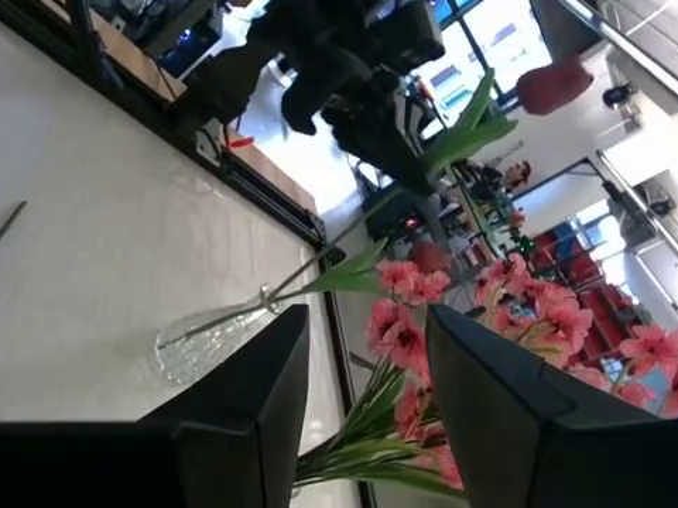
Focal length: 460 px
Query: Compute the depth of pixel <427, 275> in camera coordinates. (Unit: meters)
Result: Maybe 0.447 m.
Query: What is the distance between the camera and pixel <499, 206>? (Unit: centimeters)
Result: The camera is 455.6 cm from pixel <499, 206>.
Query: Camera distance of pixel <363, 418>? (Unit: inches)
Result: Around 12.9 in.
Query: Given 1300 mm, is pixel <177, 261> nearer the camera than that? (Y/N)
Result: Y.
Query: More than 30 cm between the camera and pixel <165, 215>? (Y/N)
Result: Y.
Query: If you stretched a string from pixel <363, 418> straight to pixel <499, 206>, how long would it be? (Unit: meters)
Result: It's about 4.553 m.
